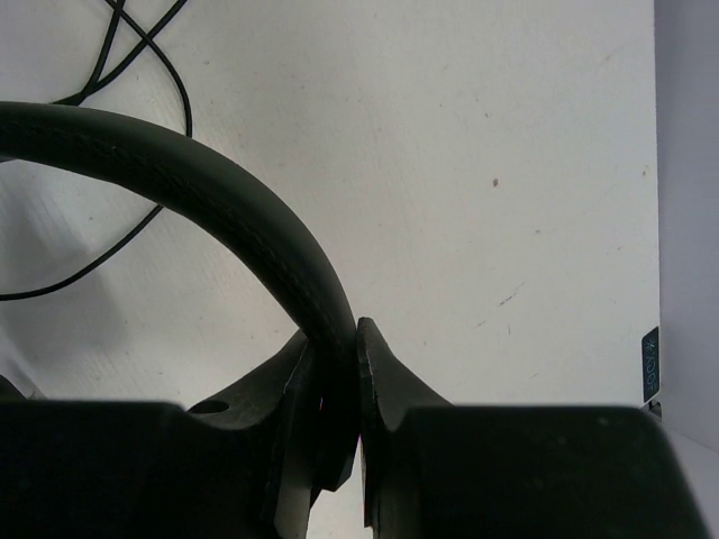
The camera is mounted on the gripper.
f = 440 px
Q: For this image, is the spot at pixel (348,372) less than 0.2 m away from the camera? Reply YES or NO.
A: YES
Q: Tell me how far into the scene the spot at pixel (465,274) sits, measured from the camera. A rough figure will do.
A: 0.38 m
Q: Compare the spot at pixel (206,349) with the spot at pixel (44,349): which one is closer to the camera?
A: the spot at pixel (44,349)
Q: What's the depth to the spot at pixel (63,147)? A rough figure will do.
A: 0.09 m
Q: depth from camera for the spot at pixel (602,198)
A rough figure will do.
A: 0.44 m
